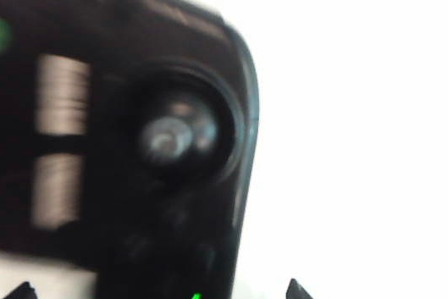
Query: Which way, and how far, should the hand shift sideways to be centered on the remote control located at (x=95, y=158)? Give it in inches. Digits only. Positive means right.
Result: -0.7
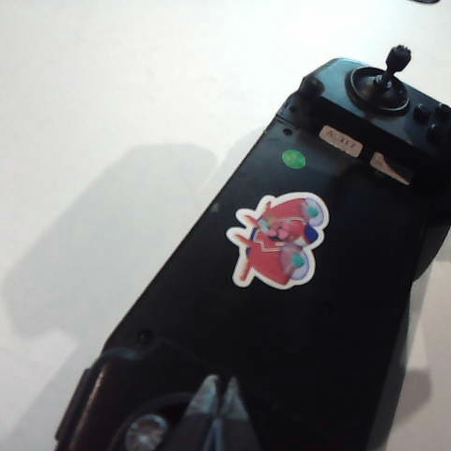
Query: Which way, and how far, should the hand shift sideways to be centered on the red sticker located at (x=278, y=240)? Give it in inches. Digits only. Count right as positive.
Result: +0.6
